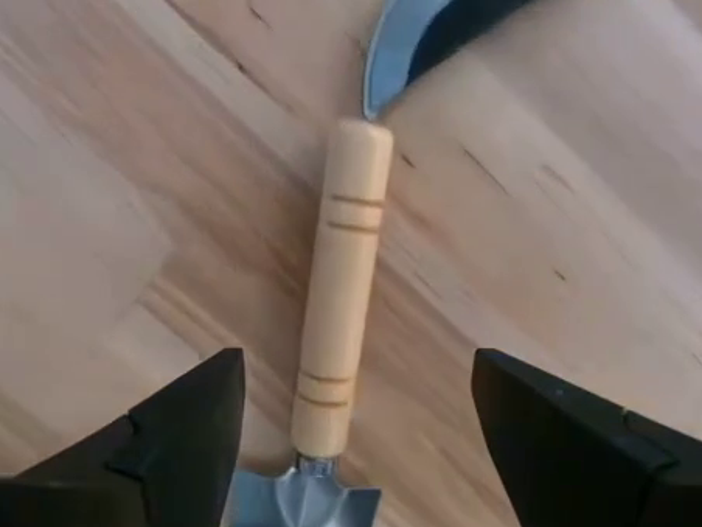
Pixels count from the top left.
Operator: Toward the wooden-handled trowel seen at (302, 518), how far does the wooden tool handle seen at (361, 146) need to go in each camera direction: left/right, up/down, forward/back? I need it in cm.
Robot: 1.7 cm to the left / 11.2 cm down / 2.6 cm forward.
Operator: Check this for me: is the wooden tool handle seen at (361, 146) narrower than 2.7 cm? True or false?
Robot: True.
